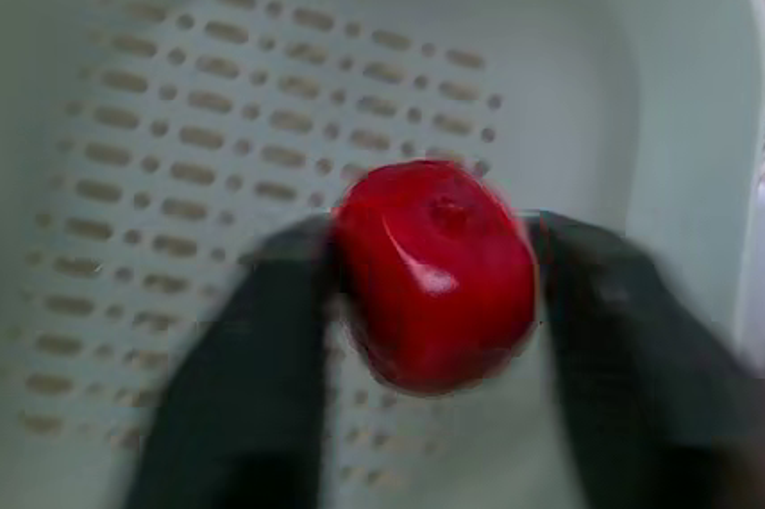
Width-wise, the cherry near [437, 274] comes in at 0.9 in.
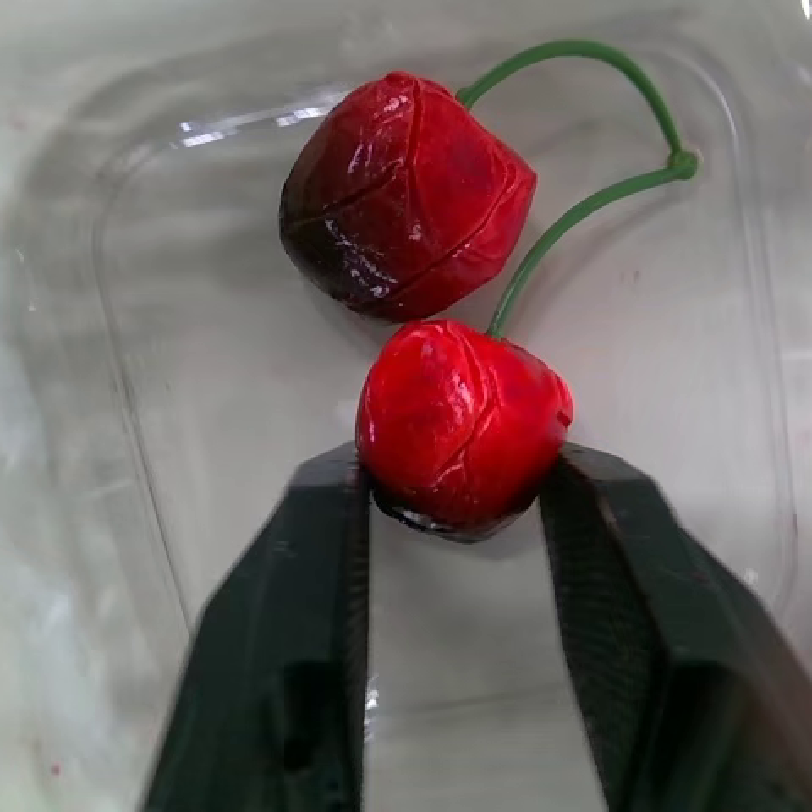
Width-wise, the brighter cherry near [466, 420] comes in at 1.1 in.
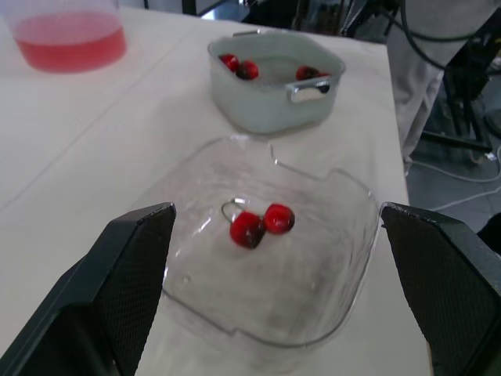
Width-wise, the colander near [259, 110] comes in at 6.5 in.
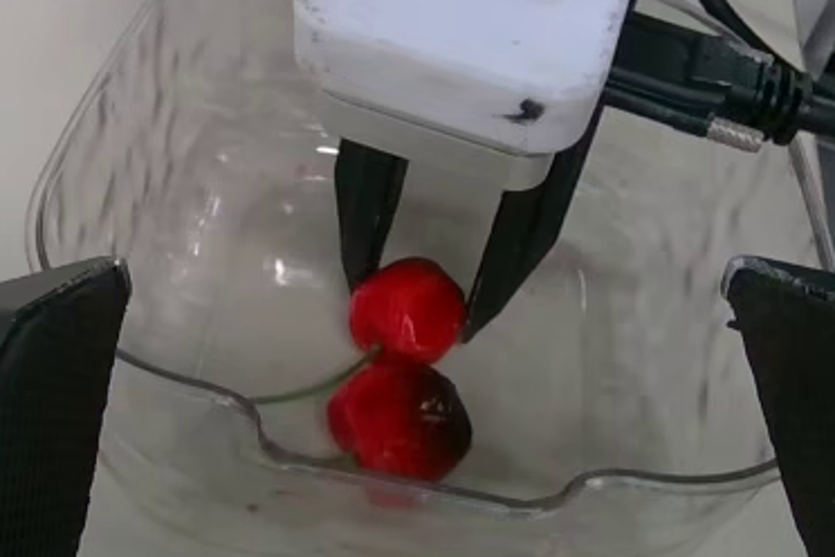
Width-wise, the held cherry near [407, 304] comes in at 1.1 in.
